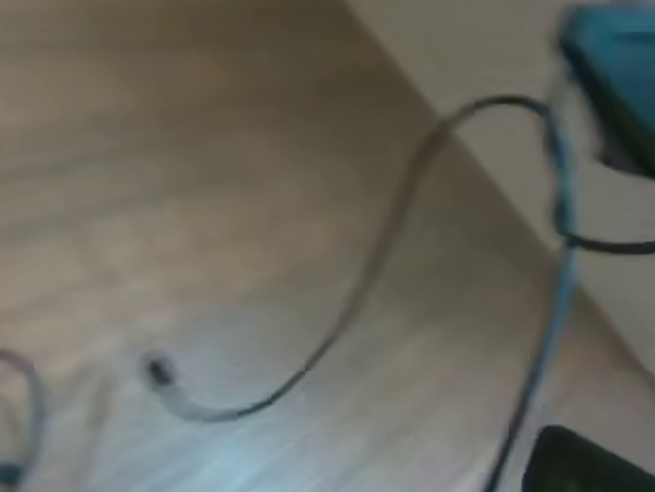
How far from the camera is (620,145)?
0.285m

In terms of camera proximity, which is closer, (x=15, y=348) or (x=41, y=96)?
(x=15, y=348)

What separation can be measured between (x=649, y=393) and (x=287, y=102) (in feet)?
1.754

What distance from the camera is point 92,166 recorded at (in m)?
0.539

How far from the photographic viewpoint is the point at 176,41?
0.692 meters

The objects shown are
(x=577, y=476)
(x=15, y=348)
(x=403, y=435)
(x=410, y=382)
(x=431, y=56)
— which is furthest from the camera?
(x=431, y=56)

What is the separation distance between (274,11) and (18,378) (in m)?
0.581

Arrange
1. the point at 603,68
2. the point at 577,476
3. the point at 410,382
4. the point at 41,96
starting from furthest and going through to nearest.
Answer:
the point at 410,382
the point at 41,96
the point at 603,68
the point at 577,476

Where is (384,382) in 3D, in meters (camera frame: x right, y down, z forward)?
(0.046, 0.117, 0.615)

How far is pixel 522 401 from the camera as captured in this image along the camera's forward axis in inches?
28.29

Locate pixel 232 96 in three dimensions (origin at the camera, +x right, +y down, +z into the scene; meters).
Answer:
(-0.099, -0.155, 0.700)

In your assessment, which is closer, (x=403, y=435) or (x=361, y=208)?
(x=403, y=435)

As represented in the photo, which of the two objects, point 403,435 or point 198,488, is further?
point 403,435

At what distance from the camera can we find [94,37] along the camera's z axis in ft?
2.039

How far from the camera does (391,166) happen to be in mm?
803

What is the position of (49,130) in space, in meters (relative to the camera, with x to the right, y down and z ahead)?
(-0.226, -0.094, 0.530)

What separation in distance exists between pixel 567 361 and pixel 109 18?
0.605 metres

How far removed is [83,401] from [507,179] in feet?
2.134

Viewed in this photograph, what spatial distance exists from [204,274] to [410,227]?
0.282 m

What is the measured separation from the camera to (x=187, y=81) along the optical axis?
2.198 ft

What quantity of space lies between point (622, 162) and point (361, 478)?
341mm

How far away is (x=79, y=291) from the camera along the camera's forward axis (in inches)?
18.63

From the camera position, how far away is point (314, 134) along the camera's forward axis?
74.8cm
